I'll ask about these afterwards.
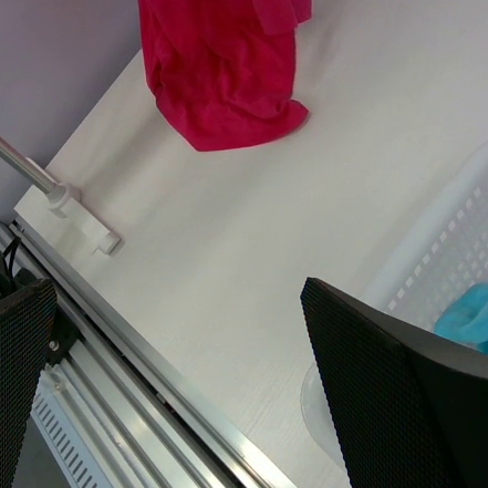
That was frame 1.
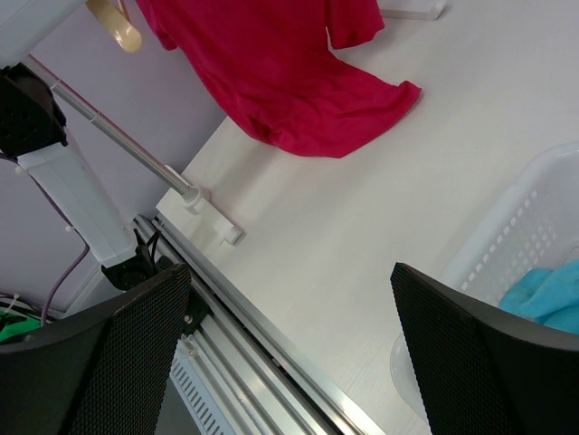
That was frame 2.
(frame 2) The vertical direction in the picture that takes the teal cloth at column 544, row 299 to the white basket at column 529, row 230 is up.
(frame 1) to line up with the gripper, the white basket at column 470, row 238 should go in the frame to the left.
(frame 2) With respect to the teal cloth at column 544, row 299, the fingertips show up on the left side of the frame.
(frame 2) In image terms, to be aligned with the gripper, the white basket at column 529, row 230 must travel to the left.
